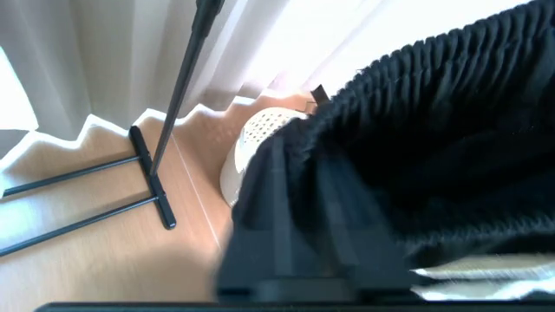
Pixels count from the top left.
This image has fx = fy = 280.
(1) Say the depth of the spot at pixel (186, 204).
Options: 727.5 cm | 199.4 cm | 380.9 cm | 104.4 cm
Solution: 104.4 cm
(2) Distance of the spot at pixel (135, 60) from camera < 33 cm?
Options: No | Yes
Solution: No
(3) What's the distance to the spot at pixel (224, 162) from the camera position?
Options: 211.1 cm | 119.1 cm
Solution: 119.1 cm
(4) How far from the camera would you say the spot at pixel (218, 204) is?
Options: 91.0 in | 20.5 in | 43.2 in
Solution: 43.2 in
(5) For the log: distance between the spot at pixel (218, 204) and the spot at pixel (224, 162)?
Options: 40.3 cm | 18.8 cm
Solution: 18.8 cm
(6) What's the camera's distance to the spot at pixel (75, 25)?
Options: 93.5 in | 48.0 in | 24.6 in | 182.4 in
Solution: 24.6 in
